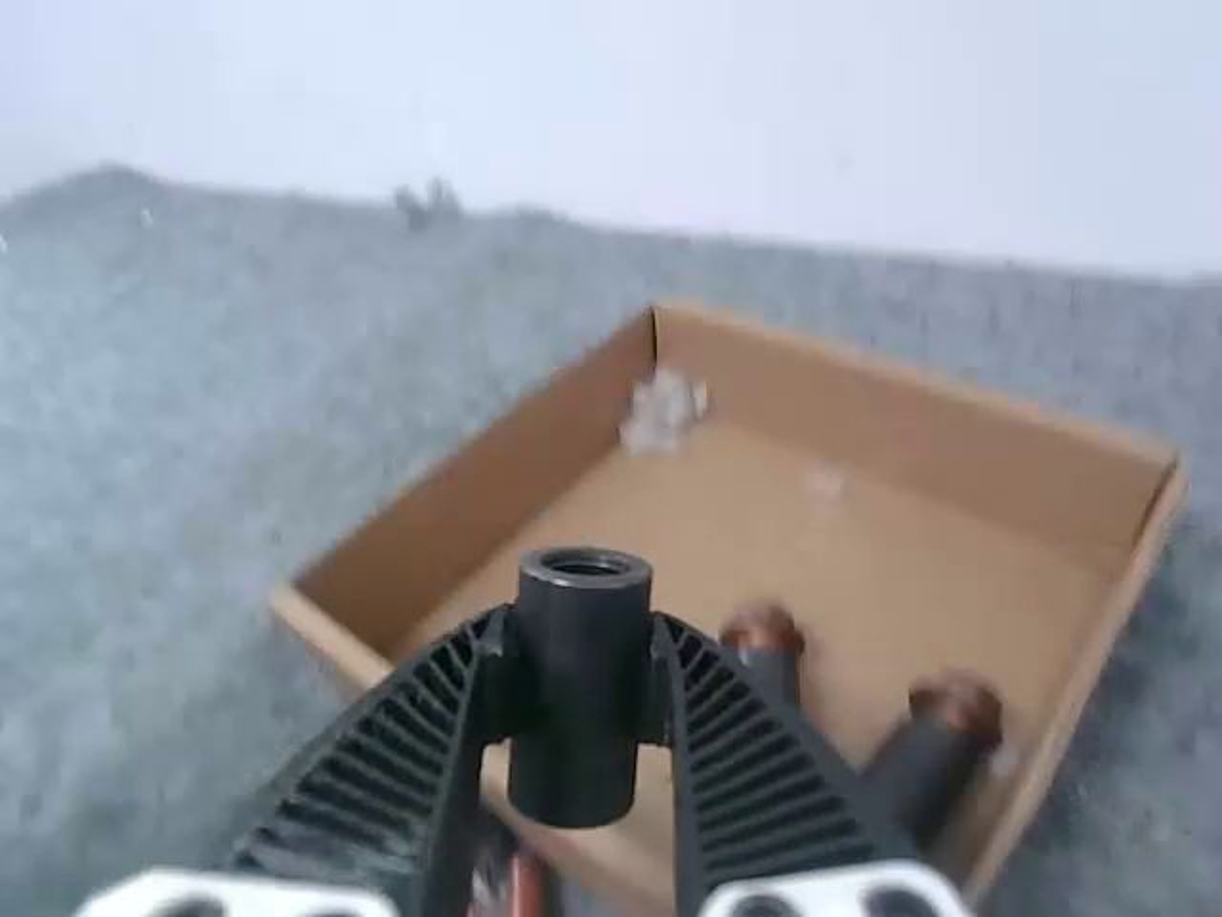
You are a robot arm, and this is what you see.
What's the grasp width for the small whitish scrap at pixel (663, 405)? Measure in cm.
To grasp the small whitish scrap at pixel (663, 405), the gripper must open about 2.2 centimetres.
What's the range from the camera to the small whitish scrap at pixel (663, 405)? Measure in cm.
The small whitish scrap at pixel (663, 405) sits 28.4 centimetres from the camera.
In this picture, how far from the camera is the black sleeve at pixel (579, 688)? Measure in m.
From where the picture was taken, the black sleeve at pixel (579, 688) is about 0.110 metres away.
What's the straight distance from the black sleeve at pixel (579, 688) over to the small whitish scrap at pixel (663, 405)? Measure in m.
The distance separating the black sleeve at pixel (579, 688) and the small whitish scrap at pixel (663, 405) is roughly 0.181 metres.
